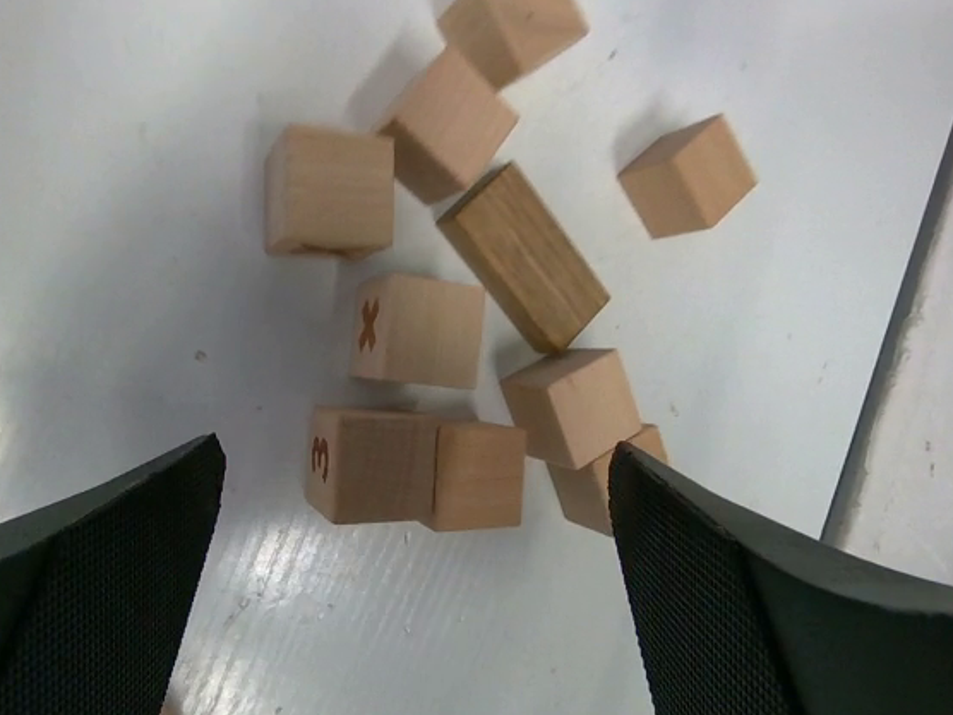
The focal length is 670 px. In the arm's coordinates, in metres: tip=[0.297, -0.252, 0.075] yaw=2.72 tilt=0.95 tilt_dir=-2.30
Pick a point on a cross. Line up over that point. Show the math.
Cross: pixel (369, 309)
Going straight down, the gripper lands at: (364, 437)
Gap right in the picture ≈ 0.006 m
Gap up in the picture ≈ 0.036 m
Picture right, in the arm's axes = (cos(yaw), sin(yaw)) = (cos(2.72), sin(2.72)) = (-0.912, 0.409)
Picture up, in the arm's axes = (-sin(yaw), cos(yaw)) = (-0.409, -0.912)
Move = gap right × picture right + gap up × picture up = 0.006 × (-0.912, 0.409) + 0.036 × (-0.409, -0.912) = (-0.020, -0.030) m
New position = tip + move = (0.297, -0.252) + (-0.020, -0.030) = (0.277, -0.282) m
Distance to move = √((-0.020)² + (-0.030)²) = 0.036 m
Lined up before the move (within 0.02 m)? 0.036 ≥ 0.02, so no
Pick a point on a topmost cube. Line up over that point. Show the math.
Topmost cube: pixel (515, 18)
Going straight down, the gripper lands at: (364, 437)
Gap right in the picture ≈ 0.044 m
Gap up in the picture ≈ 0.125 m
Picture right, in the arm's axes = (cos(yaw), sin(yaw)) = (cos(2.72), sin(2.72)) = (-0.912, 0.409)
Picture up, in the arm's axes = (-sin(yaw), cos(yaw)) = (-0.409, -0.912)
Move = gap right × picture right + gap up × picture up = 0.044 × (-0.912, 0.409) + 0.125 × (-0.409, -0.912) = (-0.091, -0.096) m
New position = tip + move = (0.297, -0.252) + (-0.091, -0.096) = (0.206, -0.348) m
Distance to move = √((-0.091)² + (-0.096)²) = 0.132 m
Lined up before the move (within 0.02 m)? 0.132 ≥ 0.02, so no
